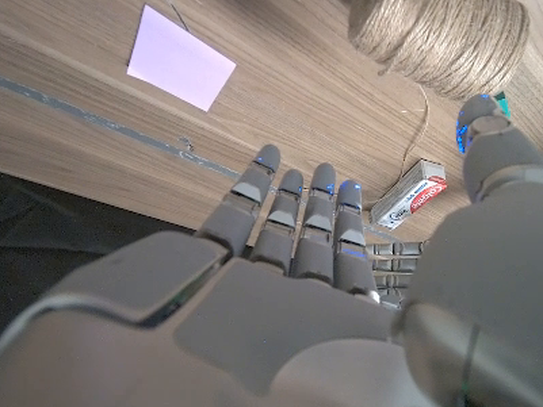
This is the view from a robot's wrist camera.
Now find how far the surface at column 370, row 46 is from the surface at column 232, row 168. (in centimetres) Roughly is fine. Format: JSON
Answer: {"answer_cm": 30}
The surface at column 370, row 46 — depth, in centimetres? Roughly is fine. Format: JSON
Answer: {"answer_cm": 18}
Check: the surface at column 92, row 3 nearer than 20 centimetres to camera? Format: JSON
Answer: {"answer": false}
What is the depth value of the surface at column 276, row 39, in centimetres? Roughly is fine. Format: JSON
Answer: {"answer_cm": 27}
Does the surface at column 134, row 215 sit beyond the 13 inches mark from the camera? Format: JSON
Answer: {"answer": true}
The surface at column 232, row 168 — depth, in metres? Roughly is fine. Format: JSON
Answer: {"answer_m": 0.46}
